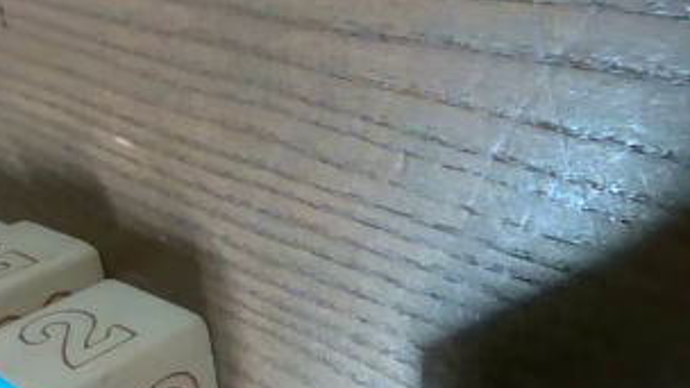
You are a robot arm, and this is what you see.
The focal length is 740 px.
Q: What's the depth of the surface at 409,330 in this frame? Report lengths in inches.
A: 3.8 inches.
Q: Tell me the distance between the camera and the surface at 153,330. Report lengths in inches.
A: 5.0 inches.
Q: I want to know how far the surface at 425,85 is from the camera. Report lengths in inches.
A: 3.3 inches.
